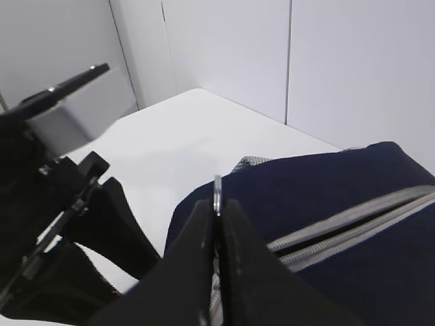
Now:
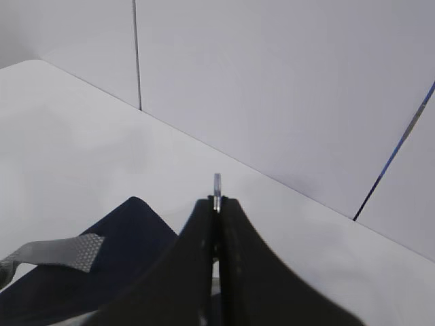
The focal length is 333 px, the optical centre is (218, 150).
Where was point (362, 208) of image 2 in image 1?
out of view
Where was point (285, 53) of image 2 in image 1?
out of view
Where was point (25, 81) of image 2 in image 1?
[195, 105]
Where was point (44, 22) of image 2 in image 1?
[212, 58]
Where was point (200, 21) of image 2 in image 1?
[357, 40]
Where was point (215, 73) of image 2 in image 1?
[368, 84]
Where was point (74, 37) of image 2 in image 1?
[236, 67]
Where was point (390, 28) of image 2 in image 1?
out of view
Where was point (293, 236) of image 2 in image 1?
out of view
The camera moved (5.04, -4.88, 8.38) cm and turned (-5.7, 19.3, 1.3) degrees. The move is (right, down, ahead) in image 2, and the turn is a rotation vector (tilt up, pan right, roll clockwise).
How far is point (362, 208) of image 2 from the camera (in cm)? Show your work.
Same point in image 1: out of view, so can't triangulate
Depth: about 43.4 cm
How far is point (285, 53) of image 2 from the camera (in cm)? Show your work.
Same point in image 1: out of view, so can't triangulate
Depth: about 38.4 cm
